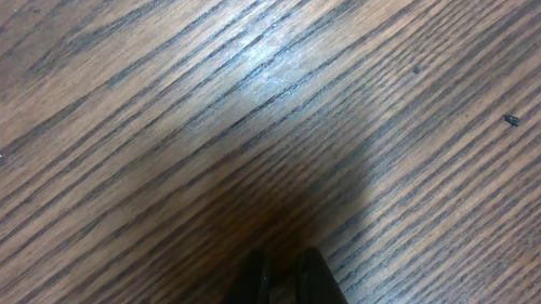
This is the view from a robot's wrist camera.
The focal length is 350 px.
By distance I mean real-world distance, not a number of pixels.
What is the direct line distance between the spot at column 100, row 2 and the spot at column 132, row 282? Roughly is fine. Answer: 3 inches
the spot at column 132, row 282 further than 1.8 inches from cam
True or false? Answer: True
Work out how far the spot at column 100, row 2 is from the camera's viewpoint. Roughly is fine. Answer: 4 inches
